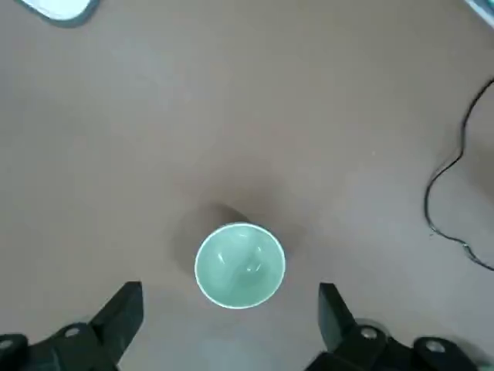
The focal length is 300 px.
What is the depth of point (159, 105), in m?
0.401
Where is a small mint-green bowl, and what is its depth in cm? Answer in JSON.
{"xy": [241, 266], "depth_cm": 43.9}
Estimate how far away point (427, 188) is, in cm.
46.8
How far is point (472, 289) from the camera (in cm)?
50.9
